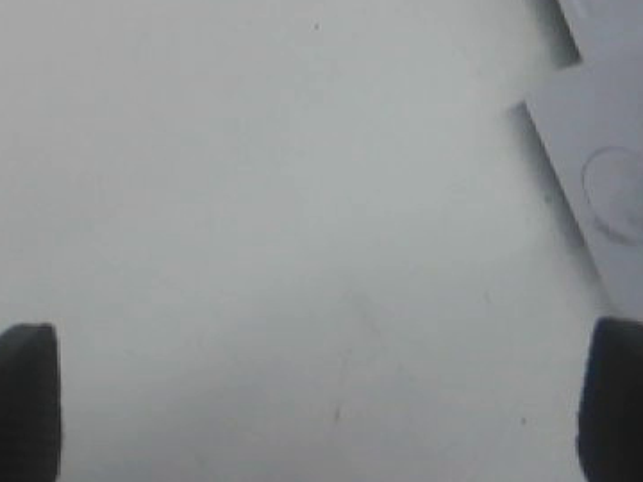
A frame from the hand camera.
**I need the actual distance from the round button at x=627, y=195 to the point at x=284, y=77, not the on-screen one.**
Close to 0.126 m.

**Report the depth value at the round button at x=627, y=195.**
Roughly 0.310 m from the viewpoint.

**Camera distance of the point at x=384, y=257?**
The point at x=384, y=257 sits about 0.319 m away.

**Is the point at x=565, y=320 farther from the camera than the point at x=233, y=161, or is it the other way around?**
I think the point at x=565, y=320.

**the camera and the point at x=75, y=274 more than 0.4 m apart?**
Nope.

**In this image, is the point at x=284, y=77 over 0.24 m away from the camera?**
Yep.

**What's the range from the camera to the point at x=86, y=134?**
I'd say 0.277 m.

